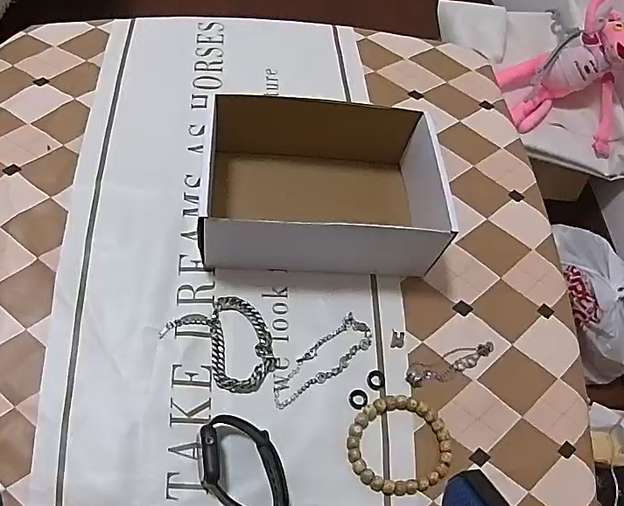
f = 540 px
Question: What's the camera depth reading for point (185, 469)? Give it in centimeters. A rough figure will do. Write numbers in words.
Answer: Thirty-three centimetres.

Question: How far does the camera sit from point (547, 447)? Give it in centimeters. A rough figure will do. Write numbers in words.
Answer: Thirty-eight centimetres.

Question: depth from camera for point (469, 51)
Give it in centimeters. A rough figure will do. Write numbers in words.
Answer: Sixty-one centimetres.

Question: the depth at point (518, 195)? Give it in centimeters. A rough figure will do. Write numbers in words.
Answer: Fifty centimetres.

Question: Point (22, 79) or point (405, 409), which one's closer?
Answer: Point (405, 409).

